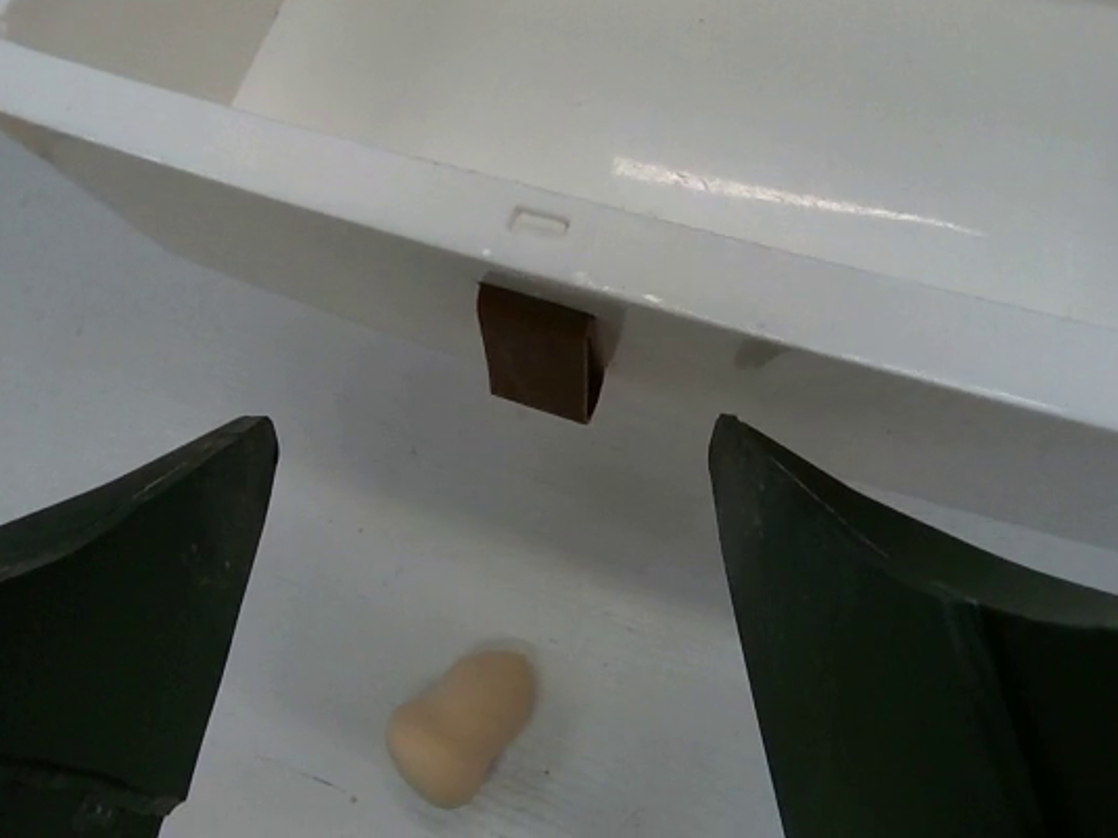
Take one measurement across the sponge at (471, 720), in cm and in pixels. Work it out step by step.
Real span ≈ 3.5 cm
Opposite edges: (426, 688), (509, 747)
Apparent span = √((509 - 426)² + (747 - 688)²) = 102 px
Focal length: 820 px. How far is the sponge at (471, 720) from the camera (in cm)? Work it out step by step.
Distance = focal length · real span / apparent span = 820 · 3.5 / 102 = 28.1 cm
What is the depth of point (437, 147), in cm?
20.6
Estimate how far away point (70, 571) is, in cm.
8.4
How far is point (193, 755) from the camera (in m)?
0.116
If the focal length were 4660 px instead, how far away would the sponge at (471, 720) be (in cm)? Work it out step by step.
Distance = focal length · real span / apparent span = 4660 · 3.5 / 102 = 159.9 cm
